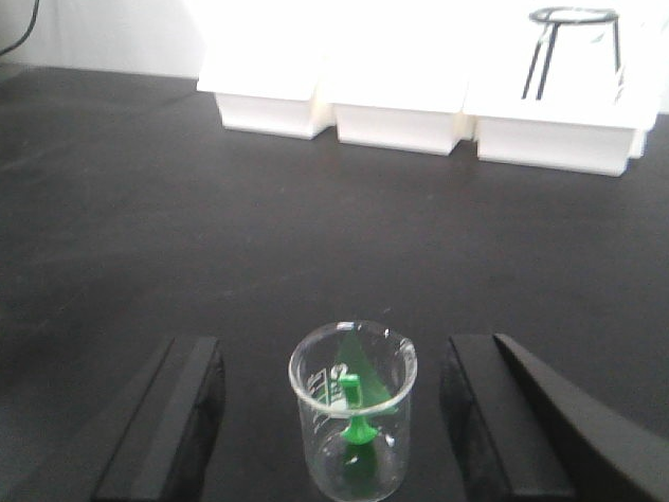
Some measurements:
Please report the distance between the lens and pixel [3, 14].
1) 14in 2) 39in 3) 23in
2
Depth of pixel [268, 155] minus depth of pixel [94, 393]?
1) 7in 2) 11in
2
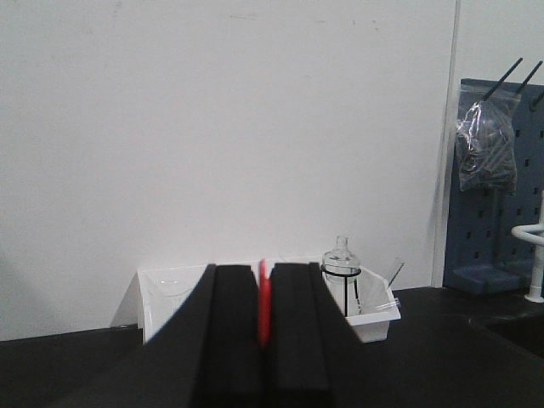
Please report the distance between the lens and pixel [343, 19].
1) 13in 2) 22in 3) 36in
3
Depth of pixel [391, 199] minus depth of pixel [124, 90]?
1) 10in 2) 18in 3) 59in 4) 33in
1
